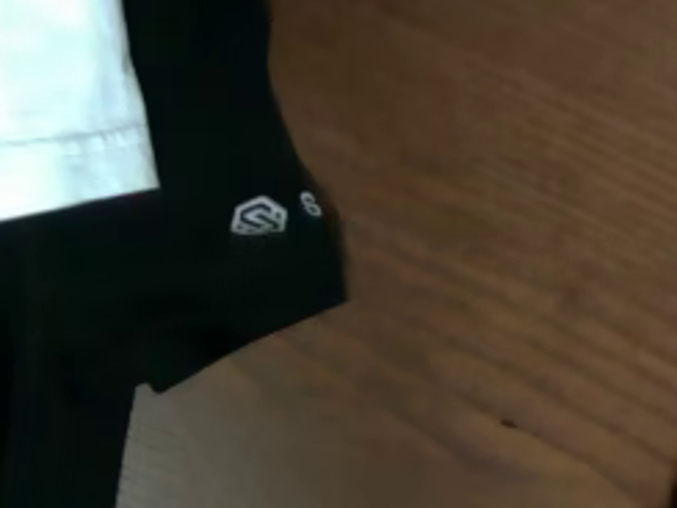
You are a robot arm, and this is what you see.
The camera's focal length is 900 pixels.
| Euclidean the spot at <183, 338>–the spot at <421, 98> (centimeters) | 12.1 |
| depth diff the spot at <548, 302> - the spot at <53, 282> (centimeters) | 6.4 |
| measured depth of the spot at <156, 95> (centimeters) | 28.9 |
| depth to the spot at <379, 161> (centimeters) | 32.1 |
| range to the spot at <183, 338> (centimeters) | 28.0 |
